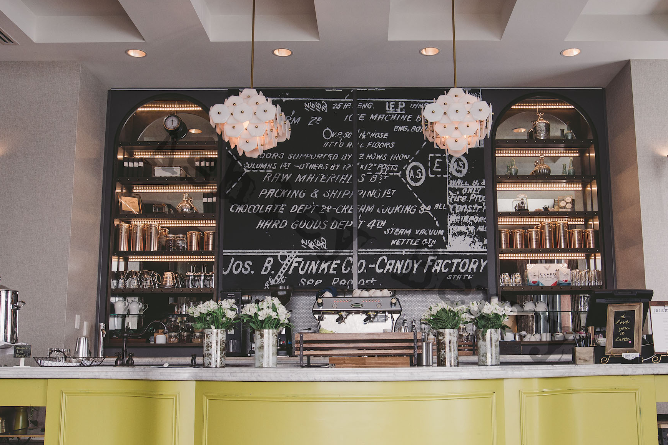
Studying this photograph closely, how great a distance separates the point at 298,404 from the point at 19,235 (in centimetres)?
343

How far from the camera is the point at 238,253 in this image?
5715 millimetres

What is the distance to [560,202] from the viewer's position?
5.73 metres

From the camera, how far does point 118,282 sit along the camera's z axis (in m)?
5.76

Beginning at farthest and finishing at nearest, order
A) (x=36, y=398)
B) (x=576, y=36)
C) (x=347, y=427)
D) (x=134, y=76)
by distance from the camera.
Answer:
(x=134, y=76) → (x=576, y=36) → (x=36, y=398) → (x=347, y=427)

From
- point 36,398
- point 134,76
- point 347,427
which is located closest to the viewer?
point 347,427

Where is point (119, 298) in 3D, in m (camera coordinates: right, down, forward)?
(-1.93, 0.70, 5.74)

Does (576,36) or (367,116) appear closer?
(576,36)

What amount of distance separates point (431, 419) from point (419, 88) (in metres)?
3.79

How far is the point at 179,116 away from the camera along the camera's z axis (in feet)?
20.3

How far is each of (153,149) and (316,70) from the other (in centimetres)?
173

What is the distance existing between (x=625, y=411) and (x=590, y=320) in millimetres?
597

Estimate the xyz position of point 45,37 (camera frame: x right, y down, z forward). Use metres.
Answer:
(-2.26, -1.45, 5.15)

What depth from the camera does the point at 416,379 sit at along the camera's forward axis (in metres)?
2.91

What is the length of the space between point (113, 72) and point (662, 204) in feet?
16.0

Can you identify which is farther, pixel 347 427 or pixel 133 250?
pixel 133 250

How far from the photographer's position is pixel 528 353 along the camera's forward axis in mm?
5386

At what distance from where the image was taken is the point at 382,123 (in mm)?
5894

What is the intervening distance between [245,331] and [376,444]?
298 centimetres

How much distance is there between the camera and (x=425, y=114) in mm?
3798

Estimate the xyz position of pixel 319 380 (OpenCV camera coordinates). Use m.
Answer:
(-0.06, 0.75, 2.92)

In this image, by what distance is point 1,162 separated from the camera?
5413 mm

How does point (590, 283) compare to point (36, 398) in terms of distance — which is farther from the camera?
point (590, 283)
